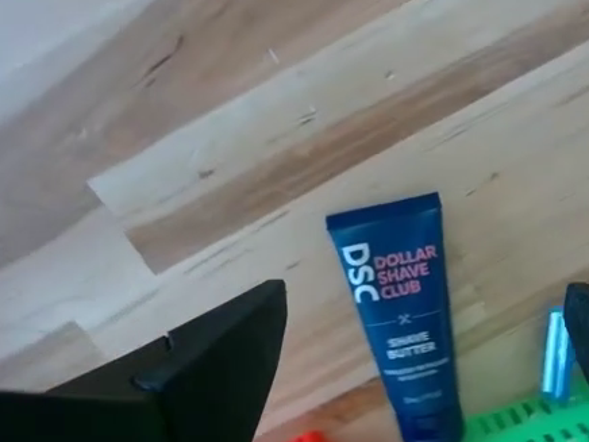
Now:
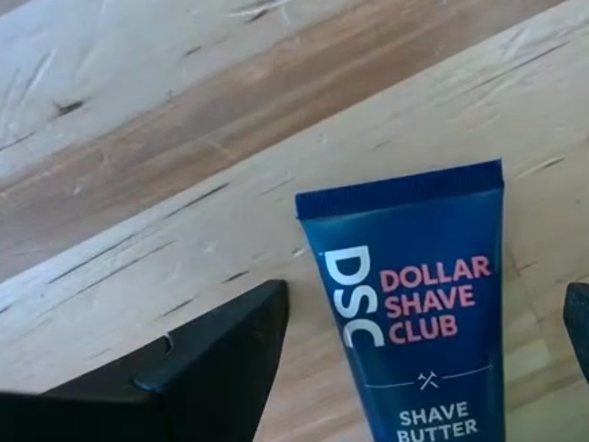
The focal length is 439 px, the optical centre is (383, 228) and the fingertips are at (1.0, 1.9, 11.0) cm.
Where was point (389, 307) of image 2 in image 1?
[380, 277]
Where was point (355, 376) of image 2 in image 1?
[362, 319]
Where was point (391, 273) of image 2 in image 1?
[381, 258]
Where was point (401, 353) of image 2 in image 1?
[389, 304]
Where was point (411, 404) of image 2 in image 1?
[395, 334]
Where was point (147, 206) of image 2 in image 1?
[245, 225]
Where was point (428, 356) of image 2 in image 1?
[404, 304]
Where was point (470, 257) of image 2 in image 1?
[425, 246]
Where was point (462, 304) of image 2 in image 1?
[422, 274]
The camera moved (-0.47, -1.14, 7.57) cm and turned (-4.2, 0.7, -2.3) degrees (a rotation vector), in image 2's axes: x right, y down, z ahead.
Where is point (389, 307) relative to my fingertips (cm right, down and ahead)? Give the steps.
Same point in image 1: (380, 277)
Lens distortion: small
Corrected for the turn = (380, 277) rotated by (4.2, -0.7, 2.3) degrees = (373, 244)
Shift in y = 244 - 307 = -63 px
Pixels from centre = 244 - 228 = 16 px
Depth = (focal length * move down - pixels from centre * move ahead) / shift = (439 * (-1.14) - 16 * 7.57) / (-63) = (-500.46 - 121.12) / (-63) = -621.58 / (-63) = 9.9 cm
Right of the camera = (x - centre x) * depth / focal length = (389 - 383) * 9.9 / 439 = 0.1 cm
Down from the camera = (y - centre y) * depth / focal length = (307 - 228) * 9.9 / 439 = 1.8 cm
From the fingertips = (right, down, depth) - fingertips = (0.1, 1.8, 9.9) - (1.0, 1.9, 11.0) = (-0.9, -0.1, -1.1) cm
Between the fingers? yes
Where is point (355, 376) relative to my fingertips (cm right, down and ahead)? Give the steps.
Same point in image 1: (362, 319)
Lens distortion: small
Corrected for the turn = (362, 319) rotated by (4.2, -0.7, 2.3) degrees = (354, 285)
Shift in y = 285 - 376 = -91 px
Pixels from centre = 285 - 228 = 57 px
Depth = (focal length * move down - pixels from centre * move ahead) / shift = (439 * (-1.14) - 57 * 7.57) / (-91) = (-500.46 - 431.49) / (-91) = -931.95 / (-91) = 10.2 cm
Right of the camera = (x - centre x) * depth / focal length = (355 - 383) * 10.2 / 439 = -0.7 cm
Down from the camera = (y - centre y) * depth / focal length = (376 - 228) * 10.2 / 439 = 3.4 cm
From the fingertips = (right, down, depth) - fingertips = (-0.7, 3.4, 10.2) - (1.0, 1.9, 11.0) = (-1.7, 1.5, -0.8) cm
Between the fingers? maybe
